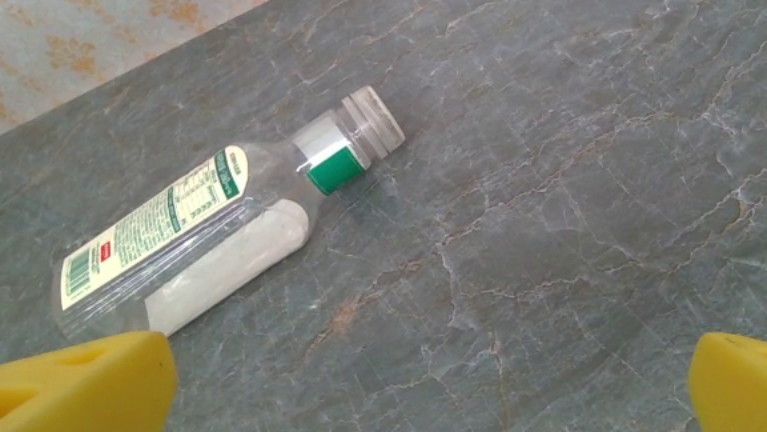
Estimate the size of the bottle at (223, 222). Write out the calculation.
Physical span ≈ 20.1 cm
Edge pixels: (62, 331), (388, 112)
Apparent span = √((388 − 62)² + (331 − 112)²) = 393 px
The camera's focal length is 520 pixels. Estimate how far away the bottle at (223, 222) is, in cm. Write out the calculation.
Distance from the camera = focal length × physical span ÷ apparent span = 520 × 20.1 ÷ 393 = 26.6 cm
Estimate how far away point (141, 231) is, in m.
0.272
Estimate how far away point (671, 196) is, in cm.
23.3
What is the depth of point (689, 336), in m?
0.200
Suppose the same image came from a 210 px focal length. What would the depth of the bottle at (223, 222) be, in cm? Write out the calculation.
Distance from the camera = focal length × physical span ÷ apparent span = 210 × 20.1 ÷ 393 = 10.7 cm
